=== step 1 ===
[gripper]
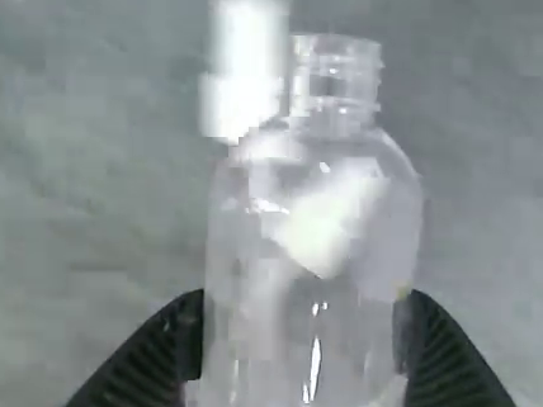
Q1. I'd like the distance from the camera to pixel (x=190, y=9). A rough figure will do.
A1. Around 0.17 metres.

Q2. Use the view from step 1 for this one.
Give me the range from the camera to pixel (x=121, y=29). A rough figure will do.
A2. Around 0.17 metres.

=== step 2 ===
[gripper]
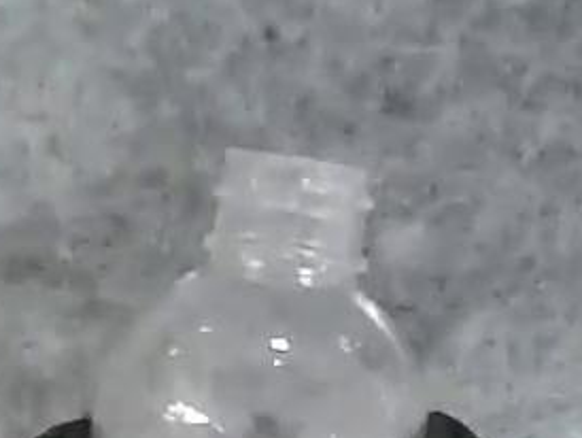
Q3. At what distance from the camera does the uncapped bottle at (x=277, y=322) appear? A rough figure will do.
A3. Around 0.13 metres.

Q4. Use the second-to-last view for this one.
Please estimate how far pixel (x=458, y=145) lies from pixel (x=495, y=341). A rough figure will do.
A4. Around 0.07 metres.

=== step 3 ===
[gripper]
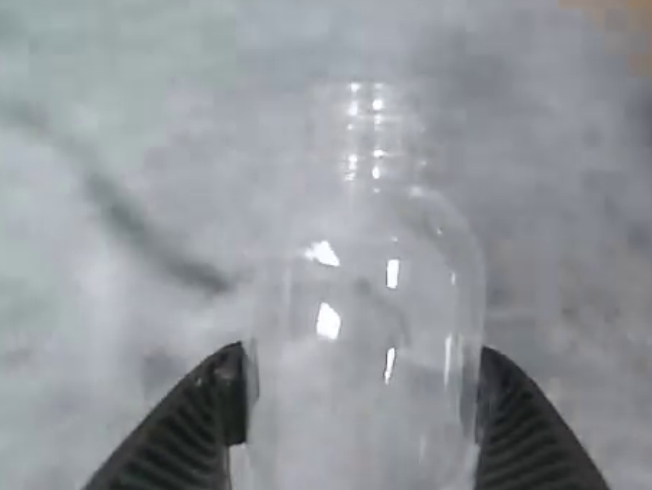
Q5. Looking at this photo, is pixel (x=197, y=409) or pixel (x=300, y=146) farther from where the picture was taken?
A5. Pixel (x=300, y=146).

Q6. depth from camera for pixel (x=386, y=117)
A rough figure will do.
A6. Around 0.15 metres.

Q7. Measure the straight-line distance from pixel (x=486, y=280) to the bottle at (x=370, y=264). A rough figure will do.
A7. Around 0.03 metres.

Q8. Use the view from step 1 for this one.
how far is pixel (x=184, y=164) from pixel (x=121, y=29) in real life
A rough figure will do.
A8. Around 0.04 metres.

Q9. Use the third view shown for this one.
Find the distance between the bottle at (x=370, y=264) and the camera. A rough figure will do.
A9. Around 0.14 metres.

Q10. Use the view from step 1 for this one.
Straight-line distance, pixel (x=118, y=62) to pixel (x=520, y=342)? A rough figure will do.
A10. Around 0.16 metres.

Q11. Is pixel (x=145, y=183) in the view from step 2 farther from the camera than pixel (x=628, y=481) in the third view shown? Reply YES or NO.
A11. NO.

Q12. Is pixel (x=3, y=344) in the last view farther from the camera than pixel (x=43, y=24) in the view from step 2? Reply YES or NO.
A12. YES.

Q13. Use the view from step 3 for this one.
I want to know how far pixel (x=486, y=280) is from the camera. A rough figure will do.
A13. Around 0.16 metres.

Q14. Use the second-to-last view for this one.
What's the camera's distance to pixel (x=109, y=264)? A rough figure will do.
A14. Around 0.14 metres.

